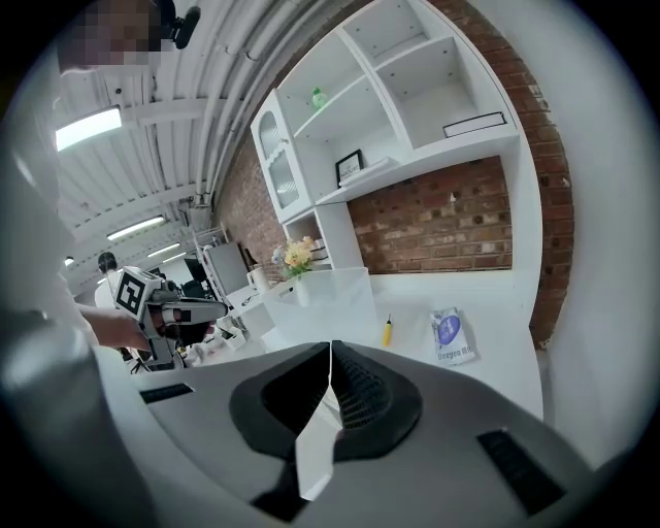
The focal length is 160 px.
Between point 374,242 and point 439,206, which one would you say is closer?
point 439,206

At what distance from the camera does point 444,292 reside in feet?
1.948

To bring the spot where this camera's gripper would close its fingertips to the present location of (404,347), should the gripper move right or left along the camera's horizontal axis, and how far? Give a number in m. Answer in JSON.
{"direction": "right", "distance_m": 0.235}

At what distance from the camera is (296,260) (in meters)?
0.690

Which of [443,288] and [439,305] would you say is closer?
[439,305]

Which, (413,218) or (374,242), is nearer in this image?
(413,218)

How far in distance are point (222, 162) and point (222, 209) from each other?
130.0cm

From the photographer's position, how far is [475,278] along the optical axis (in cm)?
50.1

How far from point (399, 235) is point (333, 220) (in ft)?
1.127

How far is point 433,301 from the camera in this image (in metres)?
0.573

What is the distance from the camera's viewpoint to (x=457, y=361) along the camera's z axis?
28.8 centimetres

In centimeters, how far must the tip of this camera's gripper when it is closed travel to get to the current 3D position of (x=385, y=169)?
47.0

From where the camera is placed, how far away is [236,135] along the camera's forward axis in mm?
1342

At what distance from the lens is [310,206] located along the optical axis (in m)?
0.637

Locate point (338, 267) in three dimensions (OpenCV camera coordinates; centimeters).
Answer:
(3.7, 0.3, 71.6)

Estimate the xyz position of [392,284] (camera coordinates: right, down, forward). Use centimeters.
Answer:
(32.5, 9.0, 79.0)

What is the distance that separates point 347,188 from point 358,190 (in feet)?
0.322

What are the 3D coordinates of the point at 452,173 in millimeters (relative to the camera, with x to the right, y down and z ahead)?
(492, -379, 483)

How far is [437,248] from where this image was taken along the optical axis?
64.1cm

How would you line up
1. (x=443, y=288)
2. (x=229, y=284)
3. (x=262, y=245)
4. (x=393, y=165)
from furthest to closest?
(x=229, y=284), (x=262, y=245), (x=443, y=288), (x=393, y=165)

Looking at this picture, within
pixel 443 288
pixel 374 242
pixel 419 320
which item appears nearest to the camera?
pixel 419 320

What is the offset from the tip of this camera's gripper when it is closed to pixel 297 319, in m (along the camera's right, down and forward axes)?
(-0.088, 0.097, 0.324)

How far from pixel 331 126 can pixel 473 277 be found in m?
0.875

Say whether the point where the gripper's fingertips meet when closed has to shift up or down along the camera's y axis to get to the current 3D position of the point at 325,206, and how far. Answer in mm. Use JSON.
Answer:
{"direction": "up", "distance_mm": 324}

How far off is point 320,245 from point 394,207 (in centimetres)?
41.4

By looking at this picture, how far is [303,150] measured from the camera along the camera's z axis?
59.8 cm

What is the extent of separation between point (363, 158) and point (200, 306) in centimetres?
80.8
